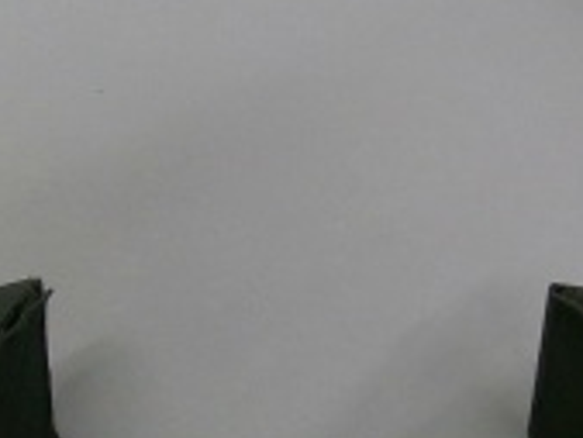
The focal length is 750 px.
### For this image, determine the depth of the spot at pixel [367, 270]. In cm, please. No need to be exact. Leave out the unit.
12

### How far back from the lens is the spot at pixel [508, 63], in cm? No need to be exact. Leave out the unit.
15

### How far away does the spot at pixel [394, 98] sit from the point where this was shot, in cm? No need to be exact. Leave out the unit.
14

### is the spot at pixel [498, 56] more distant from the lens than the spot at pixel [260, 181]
Yes.

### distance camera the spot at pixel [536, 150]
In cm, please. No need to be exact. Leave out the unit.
14

